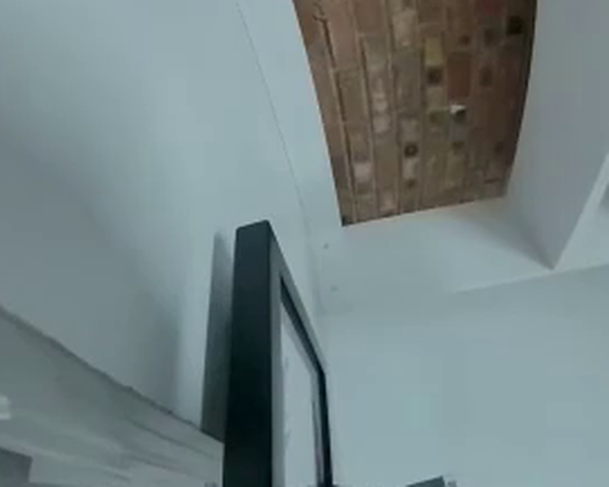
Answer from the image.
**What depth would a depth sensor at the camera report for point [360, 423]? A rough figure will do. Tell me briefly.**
Depth: 65 centimetres.

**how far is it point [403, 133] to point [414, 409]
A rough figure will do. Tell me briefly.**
The distance is about 62 centimetres.

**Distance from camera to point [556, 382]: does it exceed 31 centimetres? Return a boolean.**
true

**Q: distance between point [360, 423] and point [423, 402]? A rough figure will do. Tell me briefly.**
Around 15 centimetres, point to point.

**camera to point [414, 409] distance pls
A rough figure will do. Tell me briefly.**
Estimated at 67 centimetres.

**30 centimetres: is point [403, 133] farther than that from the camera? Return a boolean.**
true

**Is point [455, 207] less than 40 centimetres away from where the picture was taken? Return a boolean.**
false

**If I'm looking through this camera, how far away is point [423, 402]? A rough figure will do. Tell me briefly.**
I'd say 67 centimetres.

